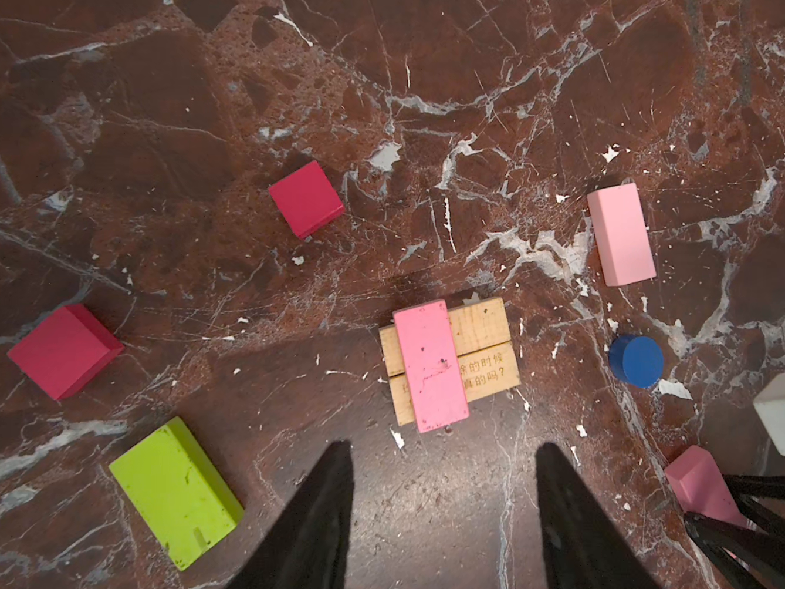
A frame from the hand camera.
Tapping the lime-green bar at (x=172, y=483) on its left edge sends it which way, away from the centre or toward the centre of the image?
Toward the centre
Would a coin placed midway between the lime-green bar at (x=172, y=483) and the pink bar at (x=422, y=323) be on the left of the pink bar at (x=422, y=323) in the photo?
Yes
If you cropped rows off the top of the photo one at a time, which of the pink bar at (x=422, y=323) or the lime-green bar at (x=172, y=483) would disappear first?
The pink bar
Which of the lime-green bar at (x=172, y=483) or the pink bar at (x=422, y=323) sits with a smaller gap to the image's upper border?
The pink bar
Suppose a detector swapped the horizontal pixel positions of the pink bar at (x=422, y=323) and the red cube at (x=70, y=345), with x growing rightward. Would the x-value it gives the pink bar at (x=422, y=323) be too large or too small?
Too small
